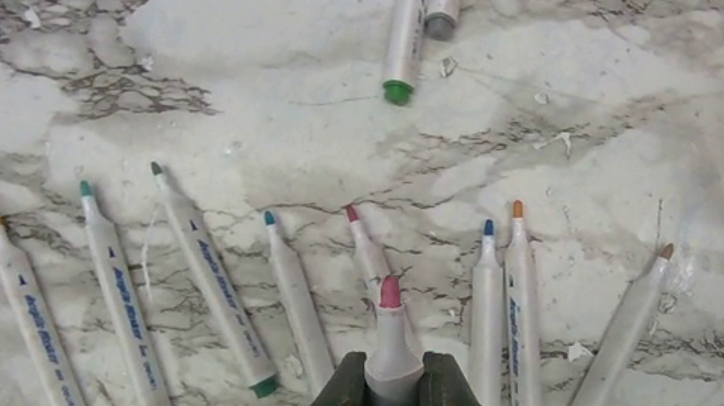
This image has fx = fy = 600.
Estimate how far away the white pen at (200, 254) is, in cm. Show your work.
Actual size ≈ 11.0 cm
Edges: (156, 164), (268, 394)
Size in the image = sqrt((268 - 156)^2 + (394 - 164)^2) = 256 px
Distance = focal length * actual size / size in the image = 600 * 11.0 / 256 = 25.8 cm
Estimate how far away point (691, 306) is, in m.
0.252
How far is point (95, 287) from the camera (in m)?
0.265
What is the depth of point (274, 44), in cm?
25.4
